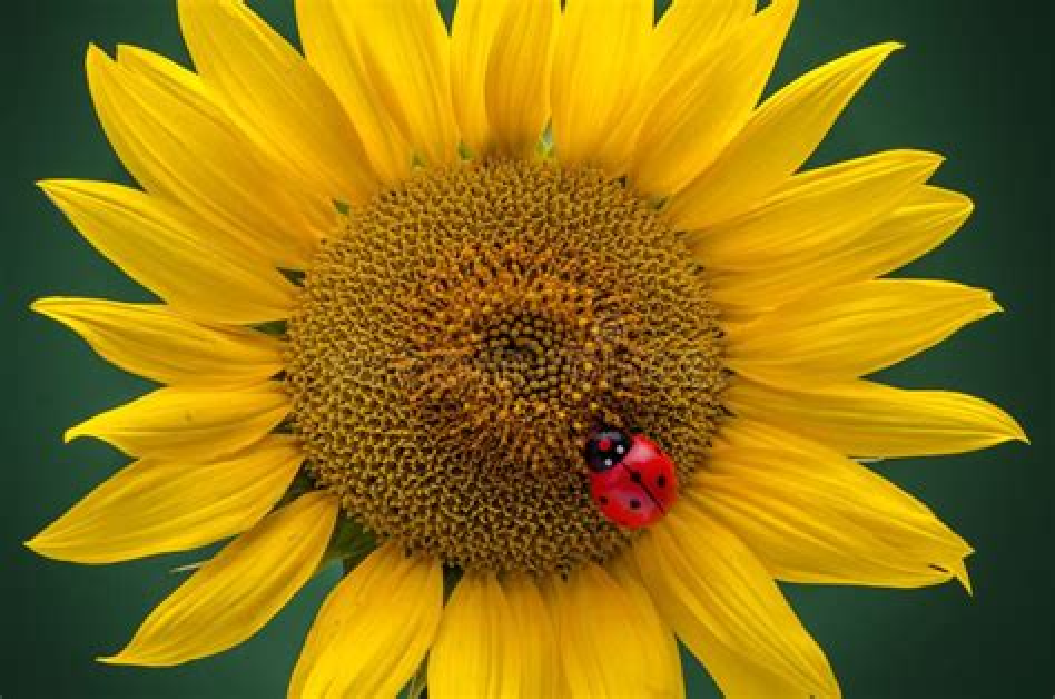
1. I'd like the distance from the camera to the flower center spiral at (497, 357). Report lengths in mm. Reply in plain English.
The flower center spiral at (497, 357) has a depth from the camera of 285 millimeters.
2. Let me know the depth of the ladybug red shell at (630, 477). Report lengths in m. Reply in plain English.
The range from the camera to the ladybug red shell at (630, 477) is 0.278 meters.
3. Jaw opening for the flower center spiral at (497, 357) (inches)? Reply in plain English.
A gripper closing on the flower center spiral at (497, 357) needs an opening of about 2.4 inches.
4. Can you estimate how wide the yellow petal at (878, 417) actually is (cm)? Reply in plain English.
In reality, the yellow petal at (878, 417) is 1.1 centimeters wide.
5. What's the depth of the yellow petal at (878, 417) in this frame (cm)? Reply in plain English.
The depth of the yellow petal at (878, 417) is 29.3 centimeters.
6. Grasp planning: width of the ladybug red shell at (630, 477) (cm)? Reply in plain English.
To grasp the ladybug red shell at (630, 477), the gripper must open about 1.2 centimeters.
